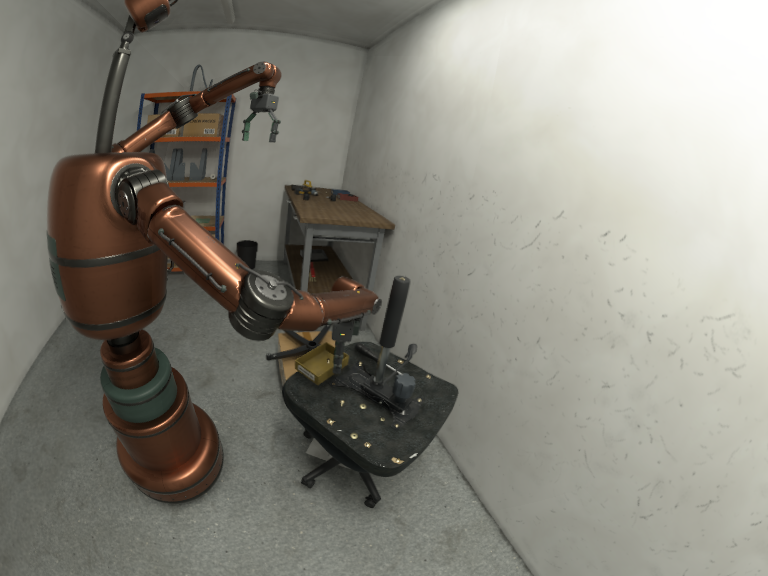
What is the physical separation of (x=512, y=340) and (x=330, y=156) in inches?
108.91

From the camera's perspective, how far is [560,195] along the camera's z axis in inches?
33.88

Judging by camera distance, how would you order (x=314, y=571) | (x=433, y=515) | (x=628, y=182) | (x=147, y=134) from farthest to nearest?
(x=433, y=515)
(x=314, y=571)
(x=147, y=134)
(x=628, y=182)

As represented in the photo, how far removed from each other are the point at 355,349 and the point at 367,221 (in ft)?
3.32

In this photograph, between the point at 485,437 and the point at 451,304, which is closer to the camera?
the point at 485,437

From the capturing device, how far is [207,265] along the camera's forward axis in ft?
1.48

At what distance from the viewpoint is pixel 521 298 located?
1.04m

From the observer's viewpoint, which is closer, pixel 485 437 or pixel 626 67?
pixel 626 67

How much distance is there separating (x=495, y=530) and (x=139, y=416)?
5.065ft

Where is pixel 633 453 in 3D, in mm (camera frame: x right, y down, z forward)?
(748, 496, 561)

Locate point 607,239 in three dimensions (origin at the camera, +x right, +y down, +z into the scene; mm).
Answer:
(678, -147, 711)

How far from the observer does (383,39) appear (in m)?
2.18

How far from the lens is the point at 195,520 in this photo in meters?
0.77

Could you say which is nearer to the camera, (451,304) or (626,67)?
(626,67)

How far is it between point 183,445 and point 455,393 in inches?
41.93

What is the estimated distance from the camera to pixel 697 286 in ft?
1.47

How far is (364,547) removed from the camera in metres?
0.88

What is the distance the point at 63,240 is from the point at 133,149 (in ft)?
1.56

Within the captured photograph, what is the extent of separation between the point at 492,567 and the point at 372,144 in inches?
117.69

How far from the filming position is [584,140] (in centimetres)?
73.8

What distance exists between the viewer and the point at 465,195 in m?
1.33

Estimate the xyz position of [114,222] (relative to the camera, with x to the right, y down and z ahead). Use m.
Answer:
(-0.598, -0.145, 0.452)

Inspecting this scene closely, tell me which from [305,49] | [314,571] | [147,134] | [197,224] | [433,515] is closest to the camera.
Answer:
[197,224]
